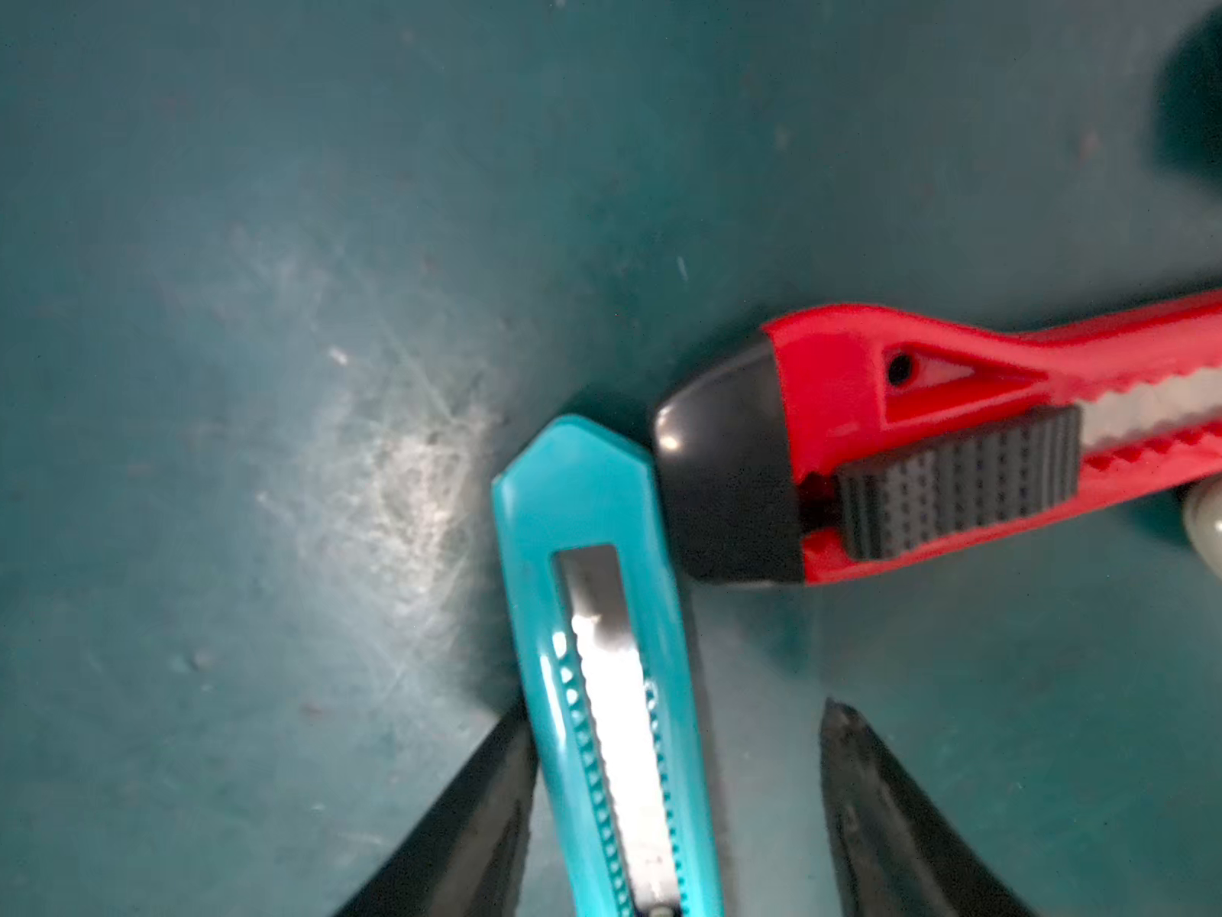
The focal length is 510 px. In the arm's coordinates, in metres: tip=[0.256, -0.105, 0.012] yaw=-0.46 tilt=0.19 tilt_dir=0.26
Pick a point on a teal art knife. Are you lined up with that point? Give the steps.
Teal art knife: pixel (606, 635)
Going straight down, the gripper lands at: (682, 736)
Offset right in the picture ≈ -0.012 m
Offset up in the picture ≈ 0.026 m
Picture right, in the arm's axes = (cos(yaw), sin(yaw)) = (cos(-0.46), sin(-0.46)) = (0.896, -0.444)
Picture up, in the arm's axes = (-sin(yaw), cos(yaw)) = (0.444, 0.896)
Move = offset right × picture right + offset up × picture up = -0.012 × (0.896, -0.444) + 0.026 × (0.444, 0.896) = (0.001, 0.029) m
Target = tip + move = (0.256, -0.105) + (0.001, 0.029) = (0.257, -0.076) m
Length of the move = √(0.001² + 0.029²) = 0.029 m
Lined up (within 0.02 m)? 0.029 ≥ 0.02, so no
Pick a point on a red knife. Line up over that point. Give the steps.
Red knife: pixel (987, 444)
Going straight down, the gripper lands at: (682, 736)
Offset right in the picture ≈ 0.038 m
Offset up in the picture ≈ 0.057 m
Picture right, in the arm's axes = (cos(yaw), sin(yaw)) = (cos(-0.46), sin(-0.46)) = (0.896, -0.444)
Picture up, in the arm's axes = (-sin(yaw), cos(yaw)) = (0.444, 0.896)
Move = offset right × picture right + offset up × picture up = 0.038 × (0.896, -0.444) + 0.057 × (0.444, 0.896) = (0.059, 0.034) m
Target = tip + move = (0.256, -0.105) + (0.059, 0.034) = (0.315, -0.071) m
Length of the move = √(0.059² + 0.034²) = 0.068 m
Lined up to begin with (within 0.02 m)? 0.068 ≥ 0.02, so no
